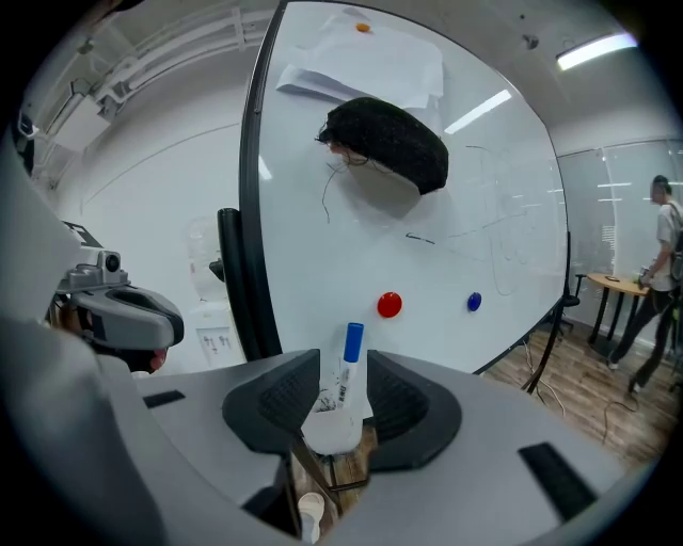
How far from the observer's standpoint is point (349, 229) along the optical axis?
0.16 metres

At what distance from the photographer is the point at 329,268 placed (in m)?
0.16

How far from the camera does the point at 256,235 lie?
0.464 feet

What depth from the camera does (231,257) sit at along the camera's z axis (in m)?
0.13

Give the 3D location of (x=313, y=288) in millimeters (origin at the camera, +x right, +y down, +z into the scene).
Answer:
(-31, 17, 161)

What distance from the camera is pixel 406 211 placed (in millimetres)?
170

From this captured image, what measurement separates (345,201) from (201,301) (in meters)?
1.15

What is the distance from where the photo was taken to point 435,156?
0.12 m

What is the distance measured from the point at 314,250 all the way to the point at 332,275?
3.2 centimetres

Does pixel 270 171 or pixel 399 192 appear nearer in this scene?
pixel 270 171

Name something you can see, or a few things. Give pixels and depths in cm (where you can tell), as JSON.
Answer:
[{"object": "small white cup", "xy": [332, 431]}, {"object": "blue cap", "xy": [353, 341], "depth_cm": 16.0}]

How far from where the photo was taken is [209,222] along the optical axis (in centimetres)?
78.0

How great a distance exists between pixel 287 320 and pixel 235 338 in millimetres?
927

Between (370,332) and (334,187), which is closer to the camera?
(334,187)

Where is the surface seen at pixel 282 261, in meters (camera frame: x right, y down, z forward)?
(-0.060, -0.010, 0.151)

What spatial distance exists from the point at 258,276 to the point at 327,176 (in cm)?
12.0

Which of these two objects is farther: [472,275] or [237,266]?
[472,275]

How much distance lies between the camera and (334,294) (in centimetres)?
16.6
